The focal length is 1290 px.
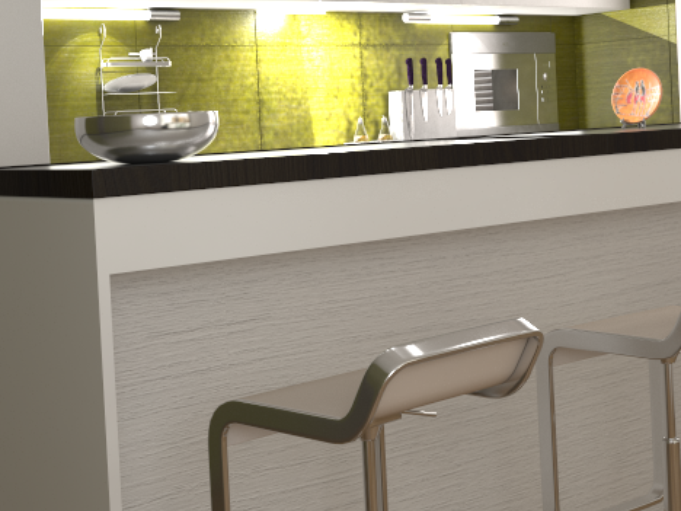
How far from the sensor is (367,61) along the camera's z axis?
16.9 feet

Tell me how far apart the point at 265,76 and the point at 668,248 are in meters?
1.73

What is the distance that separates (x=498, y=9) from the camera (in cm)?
534

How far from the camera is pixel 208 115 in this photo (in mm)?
2732

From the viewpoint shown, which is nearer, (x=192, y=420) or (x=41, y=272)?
(x=41, y=272)

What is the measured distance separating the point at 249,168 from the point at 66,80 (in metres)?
1.93

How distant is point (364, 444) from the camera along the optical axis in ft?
7.37

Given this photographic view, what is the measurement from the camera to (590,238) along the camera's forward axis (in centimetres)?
358

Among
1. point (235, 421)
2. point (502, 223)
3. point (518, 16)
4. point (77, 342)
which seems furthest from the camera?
point (518, 16)

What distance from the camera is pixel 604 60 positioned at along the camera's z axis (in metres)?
5.84

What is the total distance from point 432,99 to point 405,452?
231 centimetres

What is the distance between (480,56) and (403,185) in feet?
9.31

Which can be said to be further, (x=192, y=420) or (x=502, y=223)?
(x=502, y=223)

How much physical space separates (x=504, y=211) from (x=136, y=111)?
1.82 meters

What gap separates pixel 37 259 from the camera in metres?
2.54

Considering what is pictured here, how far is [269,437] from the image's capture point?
9.50ft

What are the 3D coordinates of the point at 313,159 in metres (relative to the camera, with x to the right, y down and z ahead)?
(-0.06, -0.20, 2.67)

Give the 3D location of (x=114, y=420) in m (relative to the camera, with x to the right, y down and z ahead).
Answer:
(-0.42, 0.30, 2.40)

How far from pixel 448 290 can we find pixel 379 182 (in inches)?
21.1

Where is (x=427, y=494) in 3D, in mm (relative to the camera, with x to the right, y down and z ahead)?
(210, 579, 3216)

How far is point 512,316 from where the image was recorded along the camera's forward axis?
11.1 ft

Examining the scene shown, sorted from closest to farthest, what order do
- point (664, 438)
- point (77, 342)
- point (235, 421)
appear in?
point (235, 421) → point (77, 342) → point (664, 438)
